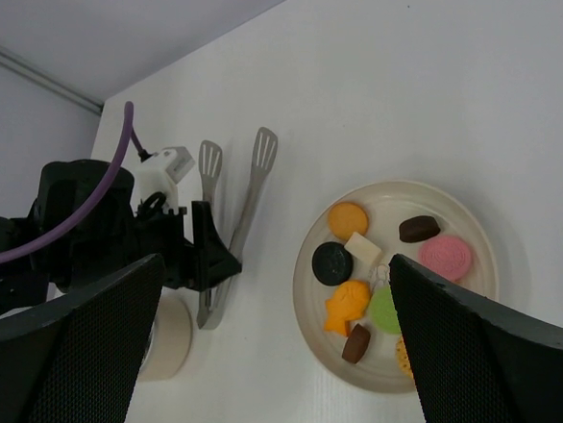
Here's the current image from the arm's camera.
Please tell me the depth of the pale plate located at 307,322 as seen from the camera. In millimeters, please. 391 mm
From where this photo was taken, how far away is the spot at pixel 340,250 in millimeters? 385 mm
Next, the distance between the spot at pixel 394,18 and the pale plate located at 307,322. In millimeters, please. 381 mm
Tell me how far into the scene the spot at pixel 206,321 sits, measured from the camera. In millimeters, please. 498 mm
